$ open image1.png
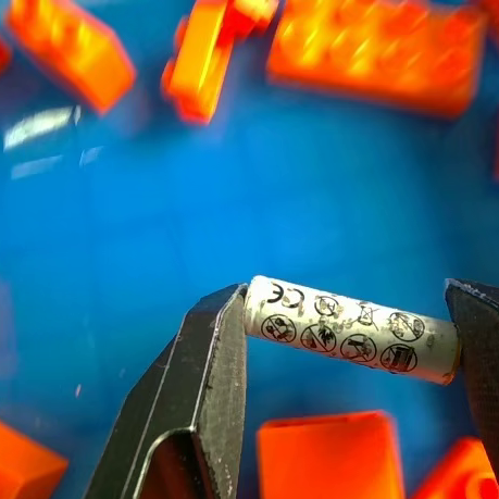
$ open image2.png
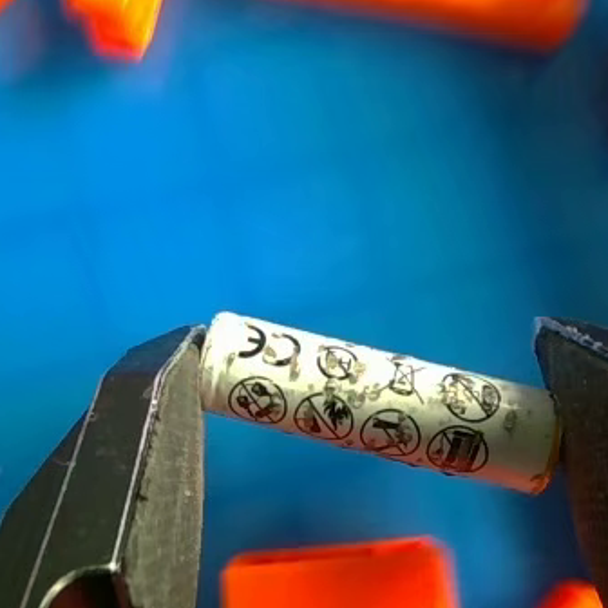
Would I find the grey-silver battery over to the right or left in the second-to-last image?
Right.
